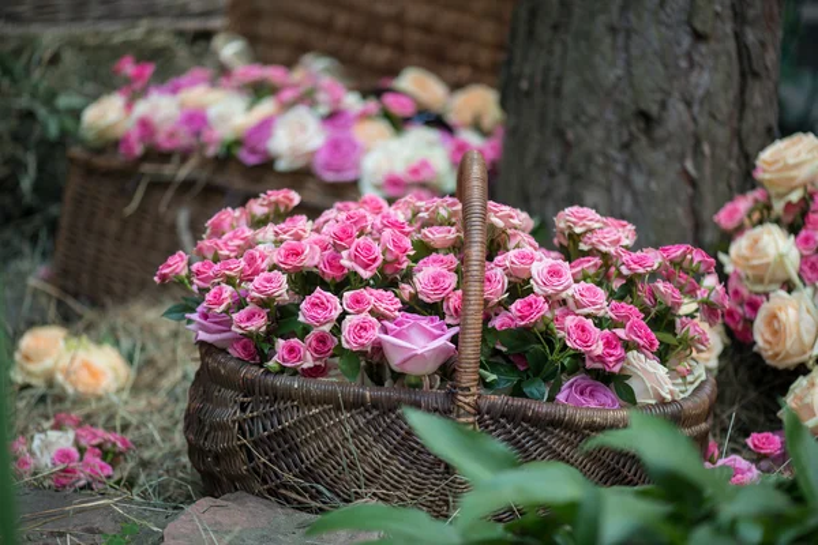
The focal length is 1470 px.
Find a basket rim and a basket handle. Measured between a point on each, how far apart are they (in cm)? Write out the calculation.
Basket rim: at (443, 399), depth ≈ 129.3 cm
Basket handle: at (471, 284), depth ≈ 127.6 cm
Difference across the image ≈ 10.5 cm
Depth difference = 129.3 - 127.6 = 1.7 cm
Straight-line distance = sqrt(difference across the image^2 + depth difference^2) = sqrt(10.5^2 + 1.7^2) = 10.6 cm
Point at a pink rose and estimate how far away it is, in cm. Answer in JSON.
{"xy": [417, 344], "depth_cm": 131.0}
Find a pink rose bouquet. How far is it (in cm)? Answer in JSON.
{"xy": [417, 300], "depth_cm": 138.2}
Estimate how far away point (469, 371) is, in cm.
127.5
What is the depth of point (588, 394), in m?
1.357
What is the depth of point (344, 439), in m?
1.329
